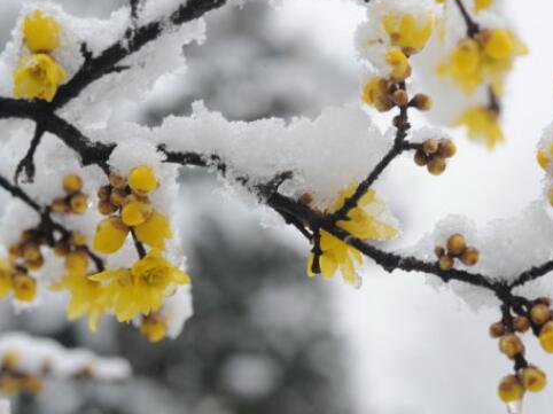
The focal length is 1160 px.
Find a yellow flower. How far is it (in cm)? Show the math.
Pixel: (140, 286)
Edge pixels: (107, 298), (182, 271)
Apparent size = sqrt((182 - 107)**2 + (298 - 271)**2) = 80 px
True size ~ 2.7 cm
Distance from the camera = focal length * true size / apparent size = 1160 * 2.7 / 80 = 39.1 cm
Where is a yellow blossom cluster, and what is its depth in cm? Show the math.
Pixel: (134, 278)
Edge pixels: (118, 319), (141, 165)
Apparent size = sqrt((141 - 118)**2 + (319 - 165)**2) = 156 px
True size ~ 5.1 cm
Distance from the camera = focal length * true size / apparent size = 1160 * 5.1 / 156 = 37.9 cm
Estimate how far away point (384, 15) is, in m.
0.379
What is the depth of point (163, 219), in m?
0.377
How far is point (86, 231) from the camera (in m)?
0.464
